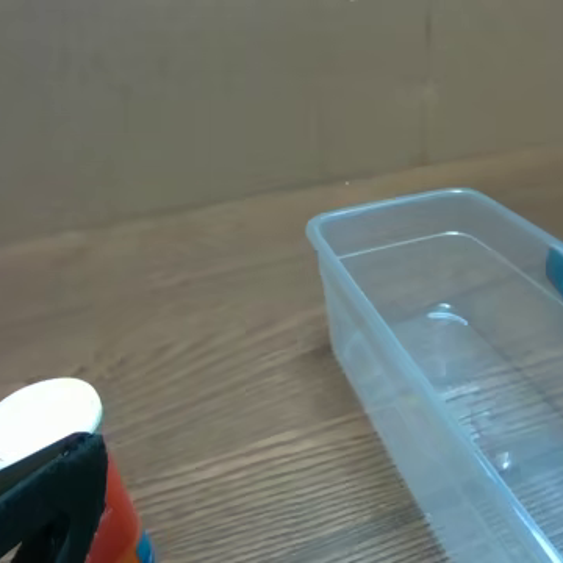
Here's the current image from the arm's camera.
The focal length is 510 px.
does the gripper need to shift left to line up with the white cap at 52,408 Yes
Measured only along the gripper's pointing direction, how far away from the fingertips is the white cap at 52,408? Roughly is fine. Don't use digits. Two inches
